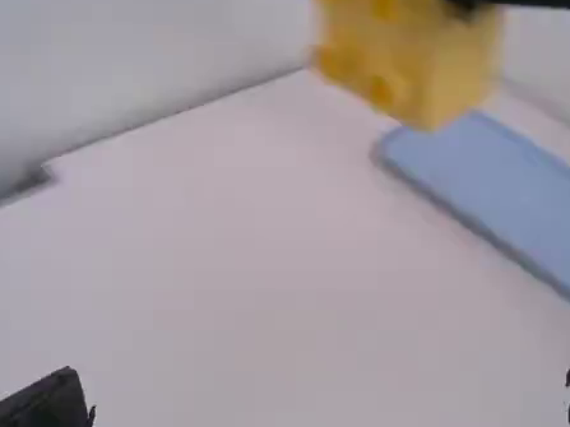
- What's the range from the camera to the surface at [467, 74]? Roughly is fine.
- 0.09 m.
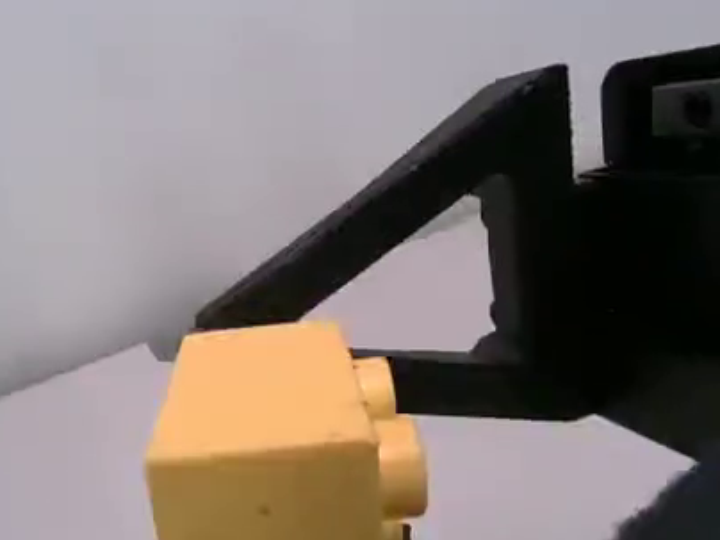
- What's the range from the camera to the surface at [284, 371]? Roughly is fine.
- 0.07 m.
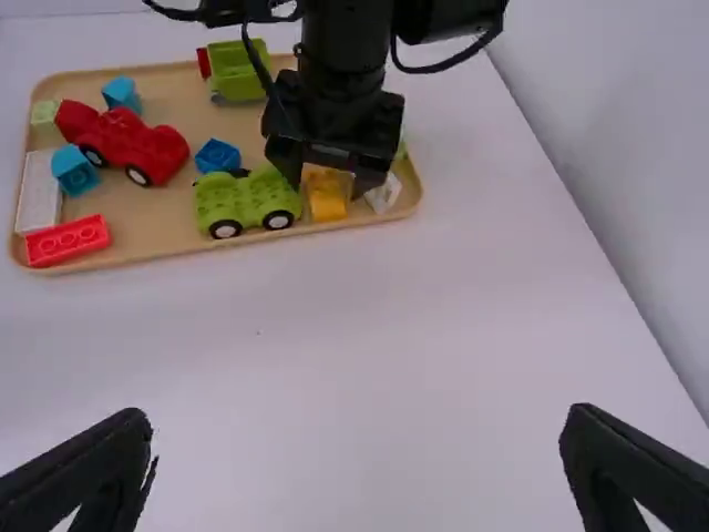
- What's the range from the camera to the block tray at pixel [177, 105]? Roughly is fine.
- 0.49 m.
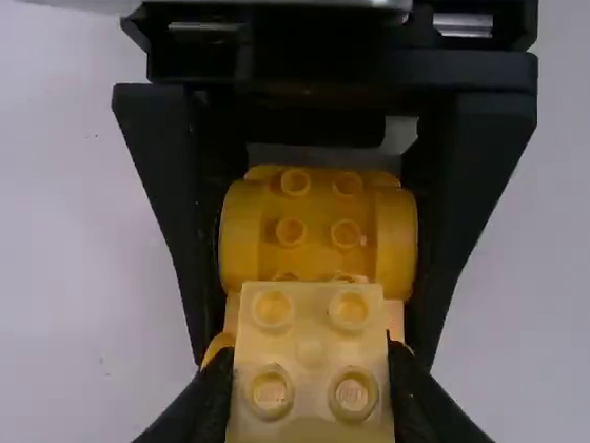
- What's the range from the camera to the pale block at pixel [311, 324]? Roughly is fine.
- 0.09 m.
